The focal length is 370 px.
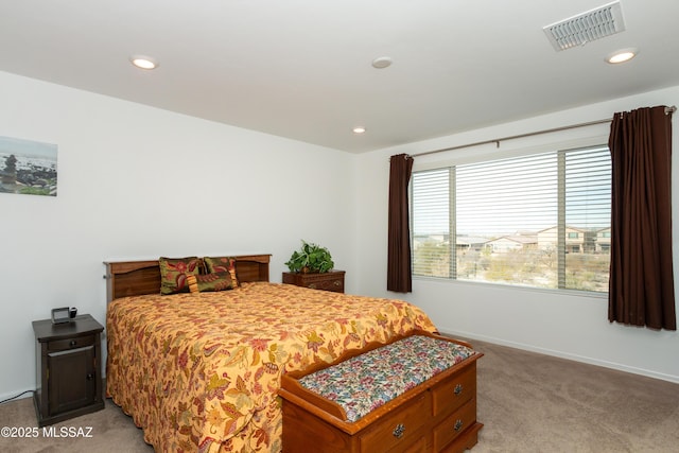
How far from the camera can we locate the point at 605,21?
7.08ft

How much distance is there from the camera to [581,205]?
12.0 ft

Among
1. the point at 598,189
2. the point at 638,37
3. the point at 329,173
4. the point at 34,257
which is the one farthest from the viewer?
the point at 329,173

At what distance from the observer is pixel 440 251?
478 cm

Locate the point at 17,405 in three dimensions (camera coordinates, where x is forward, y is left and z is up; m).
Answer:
(2.70, 2.35, -1.31)

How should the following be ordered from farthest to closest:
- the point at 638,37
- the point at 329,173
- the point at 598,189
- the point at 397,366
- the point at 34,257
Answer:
the point at 329,173
the point at 598,189
the point at 34,257
the point at 638,37
the point at 397,366

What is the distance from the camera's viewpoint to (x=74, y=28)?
2205mm

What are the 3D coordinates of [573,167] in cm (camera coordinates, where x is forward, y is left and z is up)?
(372, -235, 60)

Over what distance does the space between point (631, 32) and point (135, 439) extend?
3944 millimetres

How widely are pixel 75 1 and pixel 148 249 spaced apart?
84.1 inches

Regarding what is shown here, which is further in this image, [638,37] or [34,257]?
[34,257]

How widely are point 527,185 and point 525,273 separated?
96 centimetres

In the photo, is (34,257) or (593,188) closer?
(34,257)

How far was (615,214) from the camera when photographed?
10.8 feet

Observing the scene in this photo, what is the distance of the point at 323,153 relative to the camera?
5.18 m

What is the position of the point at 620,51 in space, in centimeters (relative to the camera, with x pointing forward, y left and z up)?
(250, -190, 118)

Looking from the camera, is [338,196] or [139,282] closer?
[139,282]

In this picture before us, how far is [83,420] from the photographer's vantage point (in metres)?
2.51

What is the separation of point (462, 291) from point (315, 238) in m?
2.00

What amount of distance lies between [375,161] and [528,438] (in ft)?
12.9

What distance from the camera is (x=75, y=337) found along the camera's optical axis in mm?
2547

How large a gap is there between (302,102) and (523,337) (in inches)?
132

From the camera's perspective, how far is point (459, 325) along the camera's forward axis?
451 centimetres
